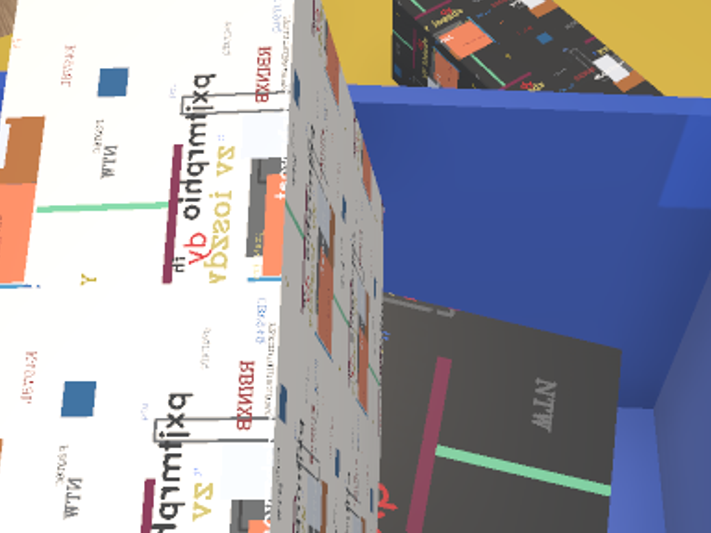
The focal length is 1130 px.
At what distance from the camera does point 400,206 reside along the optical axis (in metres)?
0.44

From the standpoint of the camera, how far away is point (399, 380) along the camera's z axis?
386 millimetres

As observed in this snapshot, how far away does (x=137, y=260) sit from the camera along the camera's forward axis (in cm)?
22.6

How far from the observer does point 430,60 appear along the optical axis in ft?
2.11

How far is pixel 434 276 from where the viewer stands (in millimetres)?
478

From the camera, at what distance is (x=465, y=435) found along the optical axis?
37.8 centimetres

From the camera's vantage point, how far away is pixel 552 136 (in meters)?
0.40

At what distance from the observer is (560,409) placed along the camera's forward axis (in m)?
0.39
